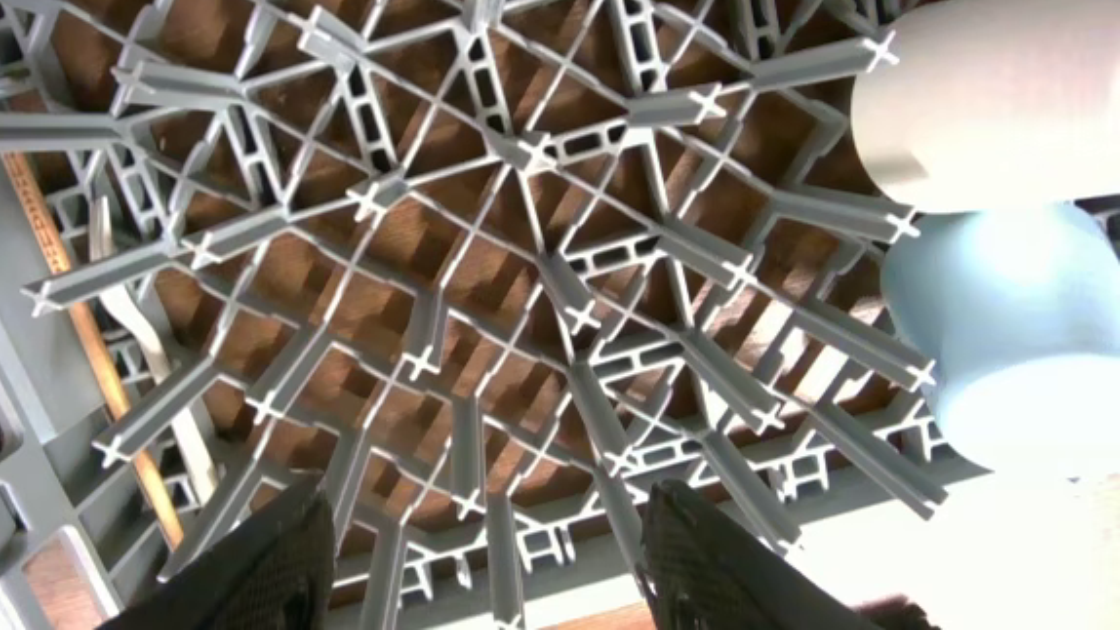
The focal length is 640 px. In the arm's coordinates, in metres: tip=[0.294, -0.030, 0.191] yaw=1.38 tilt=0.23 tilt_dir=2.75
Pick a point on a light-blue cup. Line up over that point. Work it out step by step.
Light-blue cup: pixel (1015, 326)
Spot straight below the gripper: (472, 266)
Error right in the image ≈ 0.172 m
Error up in the image ≈ -0.001 m
Image right, in the arm's axes = (cos(yaw), sin(yaw)) = (cos(1.38), sin(1.38)) = (0.190, 0.982)
Image up, in the arm's axes = (-sin(yaw), cos(yaw)) = (-0.982, 0.190)
Move = error right · image right + error up · image up = 0.172 · (0.190, 0.982) + (-0.001) · (-0.982, 0.190) = (0.034, 0.169) m
Goal = tip + move = (0.294, -0.030) + (0.034, 0.169) = (0.328, 0.139) m
Length of the move = √(0.034² + 0.169²) = 0.172 m
Already lined up (within 0.02 m)? 0.172 ≥ 0.02, so no
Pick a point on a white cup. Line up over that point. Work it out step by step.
White cup: pixel (1001, 94)
Spot straight below the gripper: (472, 266)
Error right in the image ≈ 0.156 m
Error up in the image ≈ 0.070 m
Image right, in the arm's axes = (cos(yaw), sin(yaw)) = (cos(1.38), sin(1.38)) = (0.190, 0.982)
Image up, in the arm's axes = (-sin(yaw), cos(yaw)) = (-0.982, 0.190)
Move = error right · image right + error up · image up = 0.156 · (0.190, 0.982) + 0.070 · (-0.982, 0.190) = (-0.039, 0.166) m
Goal = tip + move = (0.294, -0.030) + (-0.039, 0.166) = (0.255, 0.136) m
Length of the move = √((-0.039)² + 0.166²) = 0.171 m
Already lined up (within 0.02 m)? 0.171 ≥ 0.02, so no
